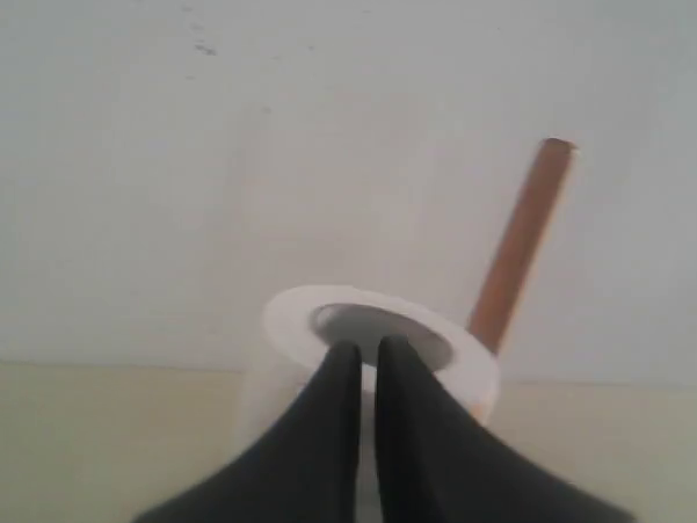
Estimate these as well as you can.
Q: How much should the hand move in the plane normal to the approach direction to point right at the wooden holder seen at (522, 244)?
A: 9.2 centimetres right, 4.5 centimetres down.
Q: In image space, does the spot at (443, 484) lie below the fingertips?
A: Yes.
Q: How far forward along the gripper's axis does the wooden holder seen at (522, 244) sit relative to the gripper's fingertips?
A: 22.6 centimetres.
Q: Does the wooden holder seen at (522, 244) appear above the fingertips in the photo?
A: Yes.
